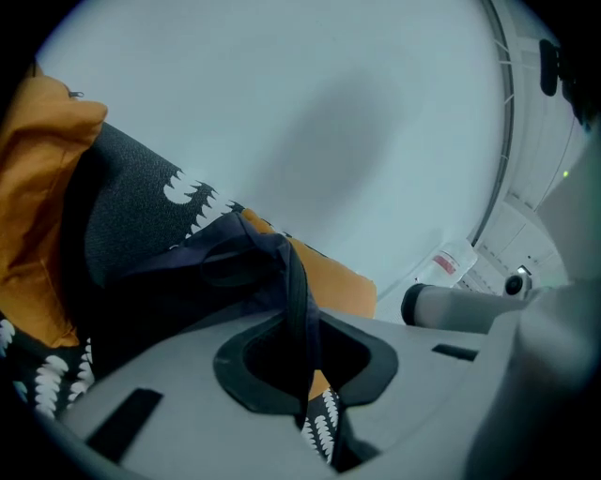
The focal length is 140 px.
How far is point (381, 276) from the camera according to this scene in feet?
2.382

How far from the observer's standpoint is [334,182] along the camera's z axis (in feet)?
1.003

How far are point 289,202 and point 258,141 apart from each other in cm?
13.7

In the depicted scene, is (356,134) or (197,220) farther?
(356,134)

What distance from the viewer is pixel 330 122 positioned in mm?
224

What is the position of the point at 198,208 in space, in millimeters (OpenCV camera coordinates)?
(-161, -48, 190)

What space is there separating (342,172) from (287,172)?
0.411 feet

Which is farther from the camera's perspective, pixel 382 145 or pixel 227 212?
pixel 382 145

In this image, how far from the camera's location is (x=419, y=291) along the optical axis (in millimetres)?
58

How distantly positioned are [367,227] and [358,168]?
0.665ft

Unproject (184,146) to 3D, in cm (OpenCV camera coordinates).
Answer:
(-19.3, -15.3, 16.9)

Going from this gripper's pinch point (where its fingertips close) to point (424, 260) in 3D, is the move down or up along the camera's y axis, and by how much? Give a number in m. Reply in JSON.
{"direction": "down", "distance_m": 0.108}

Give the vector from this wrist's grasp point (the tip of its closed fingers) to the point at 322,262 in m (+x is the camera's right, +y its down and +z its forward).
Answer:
(0.028, -0.013, 0.135)

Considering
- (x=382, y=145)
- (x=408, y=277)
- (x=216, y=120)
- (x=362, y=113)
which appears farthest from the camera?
(x=408, y=277)

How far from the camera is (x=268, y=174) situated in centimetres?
25.0

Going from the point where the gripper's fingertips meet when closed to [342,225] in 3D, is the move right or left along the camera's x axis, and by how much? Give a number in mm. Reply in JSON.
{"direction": "right", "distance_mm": 107}

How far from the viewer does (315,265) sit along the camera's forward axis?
22.7 cm

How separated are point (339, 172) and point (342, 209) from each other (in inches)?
3.95

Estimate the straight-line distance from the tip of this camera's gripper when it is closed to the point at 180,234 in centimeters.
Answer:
21.5

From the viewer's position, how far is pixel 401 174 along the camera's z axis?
0.350 metres

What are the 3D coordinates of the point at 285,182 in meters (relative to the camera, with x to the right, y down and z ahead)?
(-0.034, -0.113, 0.270)

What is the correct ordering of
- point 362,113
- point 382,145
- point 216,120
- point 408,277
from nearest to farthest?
point 216,120 < point 362,113 < point 382,145 < point 408,277

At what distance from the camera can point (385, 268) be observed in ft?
2.247

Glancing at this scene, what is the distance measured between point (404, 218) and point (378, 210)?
0.177m

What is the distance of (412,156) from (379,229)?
10.27 inches

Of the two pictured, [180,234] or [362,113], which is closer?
[180,234]

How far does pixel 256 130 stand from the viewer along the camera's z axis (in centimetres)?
19.8
